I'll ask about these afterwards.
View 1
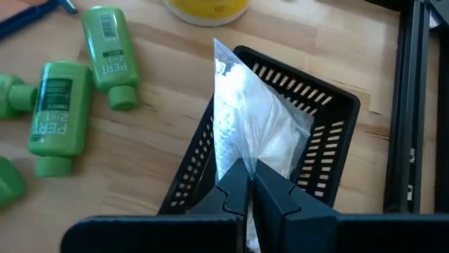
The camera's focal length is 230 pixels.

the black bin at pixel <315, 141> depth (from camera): 20.4 centimetres
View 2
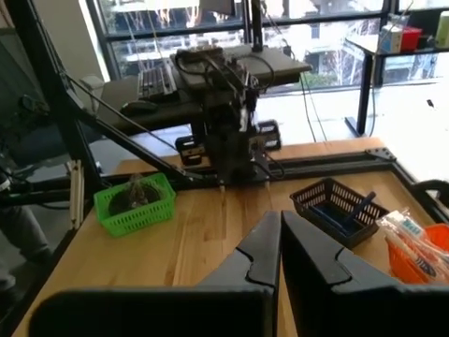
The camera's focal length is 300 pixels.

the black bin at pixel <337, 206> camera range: 62.0 centimetres
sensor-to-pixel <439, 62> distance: 338.7 centimetres
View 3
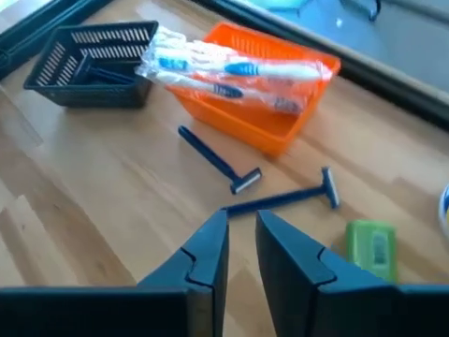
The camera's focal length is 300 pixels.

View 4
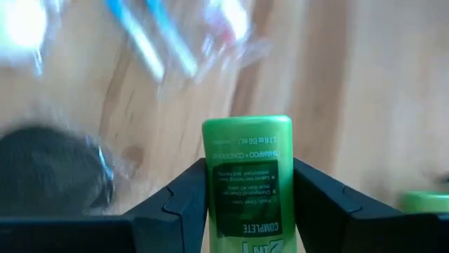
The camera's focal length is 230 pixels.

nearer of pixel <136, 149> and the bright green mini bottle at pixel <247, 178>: The bright green mini bottle at pixel <247, 178>
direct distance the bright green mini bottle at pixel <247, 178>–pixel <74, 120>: 15.6 centimetres
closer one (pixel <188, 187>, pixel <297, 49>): Pixel <188, 187>
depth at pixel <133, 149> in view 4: 17.3 centimetres
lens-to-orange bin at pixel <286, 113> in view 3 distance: 33.4 centimetres
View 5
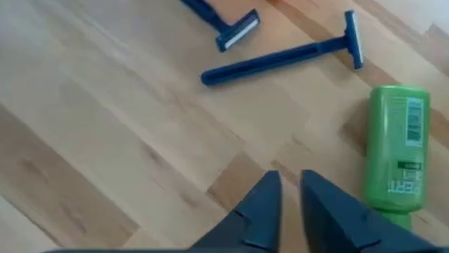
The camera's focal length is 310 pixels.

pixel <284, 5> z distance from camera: 23.1 centimetres
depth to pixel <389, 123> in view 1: 24.5 centimetres
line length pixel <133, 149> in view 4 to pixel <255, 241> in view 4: 12.3 centimetres
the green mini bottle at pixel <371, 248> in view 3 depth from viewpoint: 24.9 centimetres
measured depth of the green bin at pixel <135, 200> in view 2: 66.2 centimetres
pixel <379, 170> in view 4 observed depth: 17.6 centimetres
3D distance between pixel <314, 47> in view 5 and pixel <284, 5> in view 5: 4.1 centimetres
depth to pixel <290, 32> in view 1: 26.5 centimetres
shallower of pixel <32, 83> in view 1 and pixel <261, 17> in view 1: Pixel <32, 83> in view 1
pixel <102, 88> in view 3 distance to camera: 35.4 centimetres
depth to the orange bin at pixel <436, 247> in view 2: 42.4 centimetres
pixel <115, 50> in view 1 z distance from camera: 20.3 centimetres
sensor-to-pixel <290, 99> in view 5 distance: 22.2 centimetres
